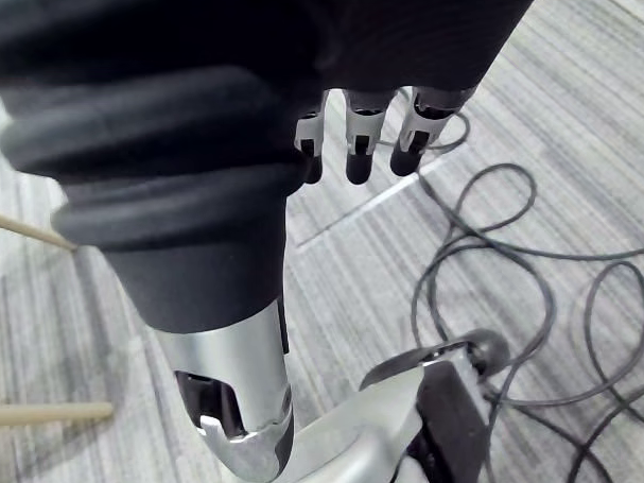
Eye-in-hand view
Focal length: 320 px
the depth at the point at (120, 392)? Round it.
54 cm, roughly.
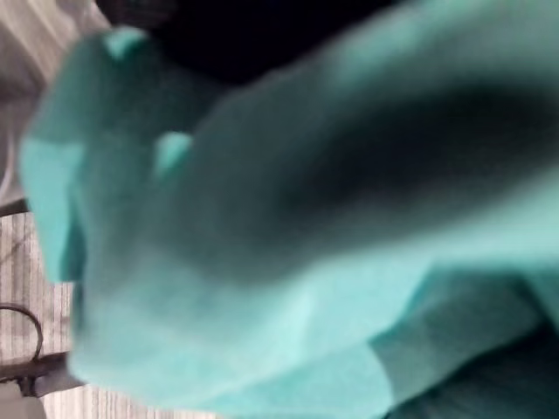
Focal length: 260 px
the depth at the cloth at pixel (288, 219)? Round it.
5 cm, roughly.
